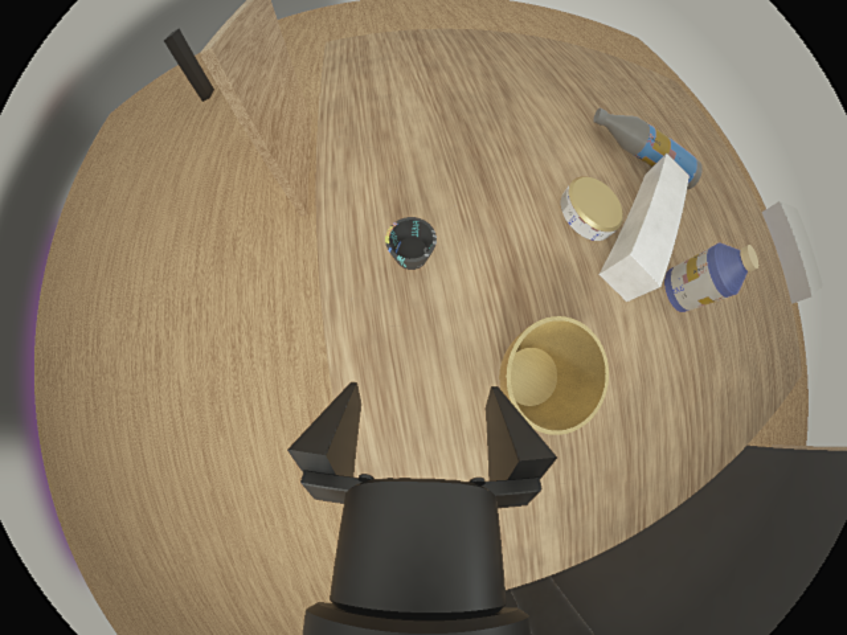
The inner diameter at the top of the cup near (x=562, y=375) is 9.3 cm.
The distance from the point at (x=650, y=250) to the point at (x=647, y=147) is 24.4 cm.
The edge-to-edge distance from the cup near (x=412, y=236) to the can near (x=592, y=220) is 17.7 cm.
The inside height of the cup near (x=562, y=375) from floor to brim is 6.9 cm.
